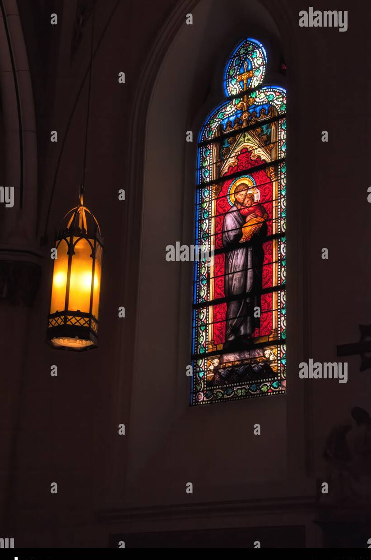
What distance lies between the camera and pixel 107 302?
28.1ft

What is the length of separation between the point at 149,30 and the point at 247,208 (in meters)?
2.05

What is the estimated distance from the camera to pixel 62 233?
6330 mm

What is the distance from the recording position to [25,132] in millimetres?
9609

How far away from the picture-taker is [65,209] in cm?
931

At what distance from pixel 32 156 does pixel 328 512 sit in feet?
16.2

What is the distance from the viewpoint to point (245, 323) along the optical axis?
8.19 metres

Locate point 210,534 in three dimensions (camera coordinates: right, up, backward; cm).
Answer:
(18, -184, -709)

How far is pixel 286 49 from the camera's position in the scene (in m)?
8.05

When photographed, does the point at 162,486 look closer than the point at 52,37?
Yes

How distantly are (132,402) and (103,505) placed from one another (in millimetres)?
846

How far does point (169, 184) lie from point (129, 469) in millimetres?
2720

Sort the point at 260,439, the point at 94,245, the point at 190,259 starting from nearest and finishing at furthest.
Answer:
the point at 94,245 → the point at 260,439 → the point at 190,259

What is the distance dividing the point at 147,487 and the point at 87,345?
198cm

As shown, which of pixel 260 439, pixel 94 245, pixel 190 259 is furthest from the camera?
pixel 190 259

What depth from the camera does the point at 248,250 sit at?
847cm

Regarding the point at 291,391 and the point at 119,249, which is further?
the point at 119,249

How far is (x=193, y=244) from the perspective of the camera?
8920mm

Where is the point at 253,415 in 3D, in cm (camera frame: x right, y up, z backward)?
(53, -106, -762)

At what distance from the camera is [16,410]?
8.65 m

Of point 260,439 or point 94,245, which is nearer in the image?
point 94,245

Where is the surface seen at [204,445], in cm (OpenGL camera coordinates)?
(15, -130, -774)

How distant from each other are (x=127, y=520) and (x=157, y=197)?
2.92 metres
